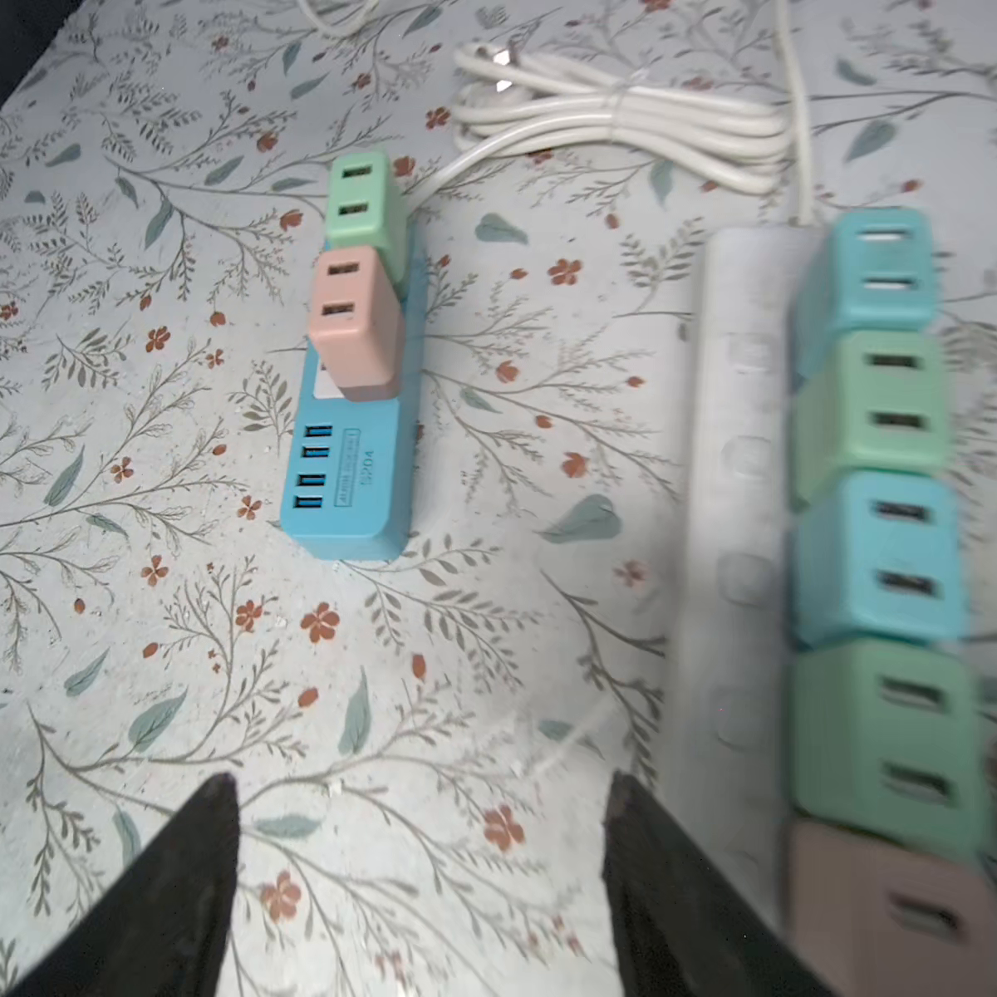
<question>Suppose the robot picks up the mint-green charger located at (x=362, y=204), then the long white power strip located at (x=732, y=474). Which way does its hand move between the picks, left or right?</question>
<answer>Right.</answer>
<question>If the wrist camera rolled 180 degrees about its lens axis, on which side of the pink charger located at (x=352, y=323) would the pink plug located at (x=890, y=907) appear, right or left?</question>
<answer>Left.</answer>
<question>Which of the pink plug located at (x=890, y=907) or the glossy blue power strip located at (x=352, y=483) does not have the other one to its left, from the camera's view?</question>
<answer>The glossy blue power strip.</answer>
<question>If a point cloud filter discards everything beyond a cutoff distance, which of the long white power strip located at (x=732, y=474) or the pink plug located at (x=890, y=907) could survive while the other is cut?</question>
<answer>The pink plug.</answer>
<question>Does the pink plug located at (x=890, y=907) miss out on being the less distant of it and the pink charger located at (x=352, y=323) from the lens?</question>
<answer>No.</answer>
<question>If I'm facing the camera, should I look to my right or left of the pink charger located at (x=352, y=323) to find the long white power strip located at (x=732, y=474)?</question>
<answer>Left.</answer>
